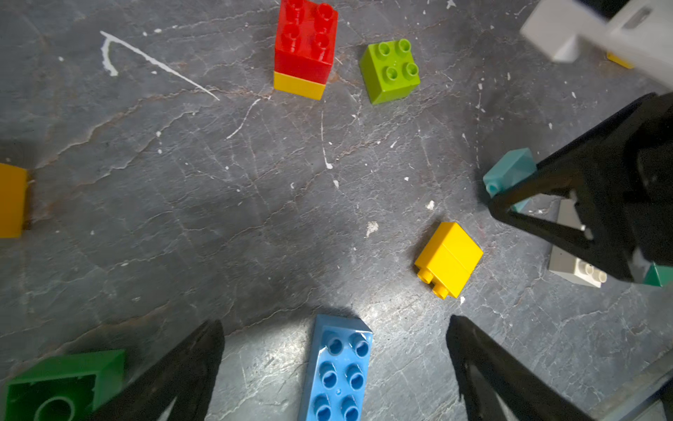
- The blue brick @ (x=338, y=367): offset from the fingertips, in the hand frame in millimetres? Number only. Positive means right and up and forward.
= 2, -49, 16
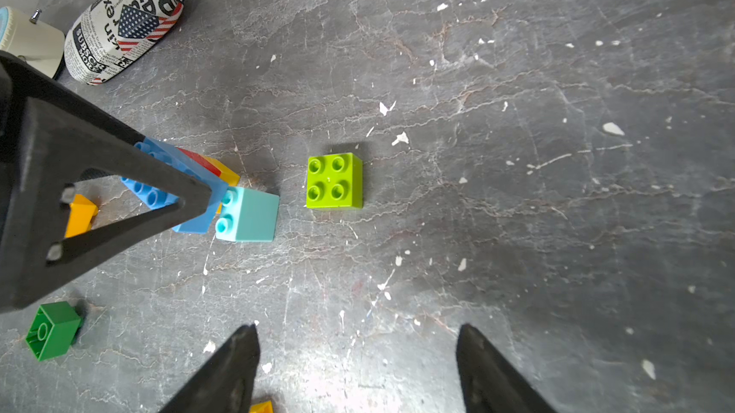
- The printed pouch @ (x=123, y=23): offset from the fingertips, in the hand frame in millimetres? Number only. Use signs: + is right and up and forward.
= -230, 86, 242
